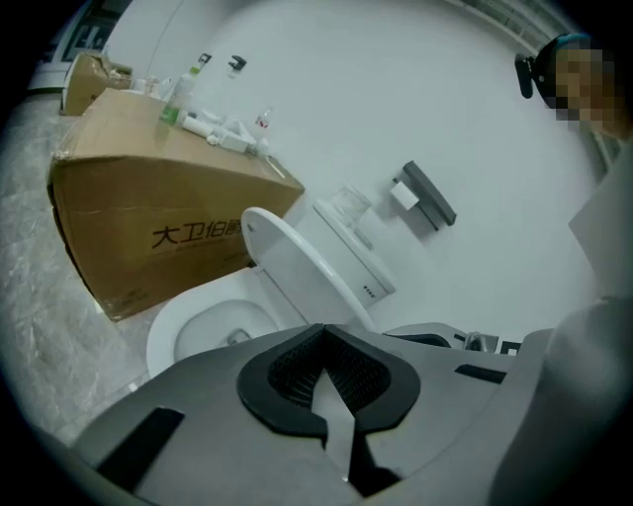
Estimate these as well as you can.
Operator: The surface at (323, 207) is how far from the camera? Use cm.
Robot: approximately 42.0 centimetres
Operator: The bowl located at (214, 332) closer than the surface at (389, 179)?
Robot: yep
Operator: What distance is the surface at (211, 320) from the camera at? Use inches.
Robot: approximately 11.6 inches
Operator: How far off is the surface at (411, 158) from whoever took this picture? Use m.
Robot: approximately 0.501 metres
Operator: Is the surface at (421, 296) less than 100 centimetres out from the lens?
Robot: yep
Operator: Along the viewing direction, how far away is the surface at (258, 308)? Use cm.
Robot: approximately 39.1 centimetres
